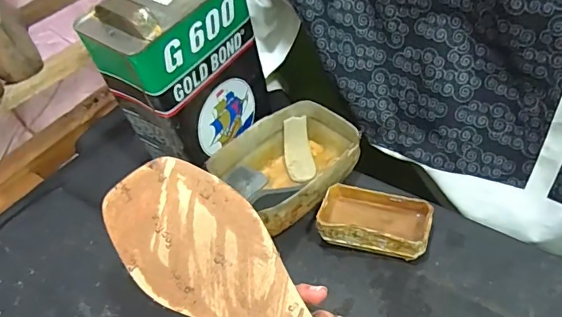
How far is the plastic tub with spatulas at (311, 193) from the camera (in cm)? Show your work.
Edge pixels: (260, 216), (353, 125)
Real span ≈ 17.0 cm
Apparent span = √((353 - 260)² + (216 - 125)²) = 130 px
Focal length ≈ 450 px
Distance = focal length · real span / apparent span = 450 · 17.0 / 130 = 58.8 cm
